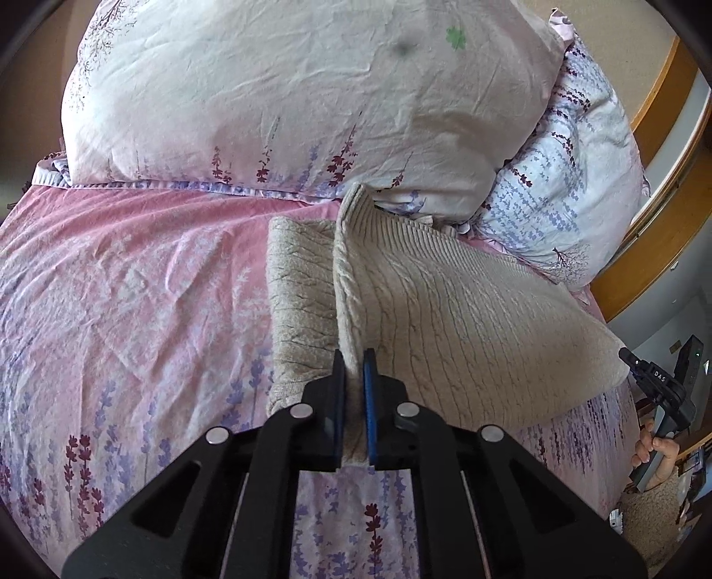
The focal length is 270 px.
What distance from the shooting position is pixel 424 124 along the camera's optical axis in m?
0.18

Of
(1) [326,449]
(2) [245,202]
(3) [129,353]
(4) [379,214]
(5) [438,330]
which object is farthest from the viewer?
(4) [379,214]

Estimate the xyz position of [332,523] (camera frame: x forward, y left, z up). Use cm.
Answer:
(11.0, 1.2, -12.8)

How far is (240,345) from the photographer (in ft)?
0.51

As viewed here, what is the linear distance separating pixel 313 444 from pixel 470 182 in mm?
280

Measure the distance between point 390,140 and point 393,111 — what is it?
0.085 feet

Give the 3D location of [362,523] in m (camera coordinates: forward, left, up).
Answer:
(0.114, -0.005, -0.132)

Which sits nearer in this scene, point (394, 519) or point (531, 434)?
point (394, 519)

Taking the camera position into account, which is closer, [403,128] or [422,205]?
[403,128]

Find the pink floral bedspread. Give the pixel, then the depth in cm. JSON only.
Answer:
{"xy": [133, 290], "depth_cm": 14.0}

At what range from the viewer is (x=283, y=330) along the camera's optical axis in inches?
5.92

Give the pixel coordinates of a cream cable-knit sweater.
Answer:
[445, 321]

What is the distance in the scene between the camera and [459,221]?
0.31 metres

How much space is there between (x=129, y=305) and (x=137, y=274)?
0.03m

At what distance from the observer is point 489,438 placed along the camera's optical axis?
62mm

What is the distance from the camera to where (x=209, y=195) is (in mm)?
213

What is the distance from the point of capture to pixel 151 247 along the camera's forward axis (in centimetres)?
16.3

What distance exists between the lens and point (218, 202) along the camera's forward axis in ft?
0.69

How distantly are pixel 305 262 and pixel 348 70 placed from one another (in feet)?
0.46
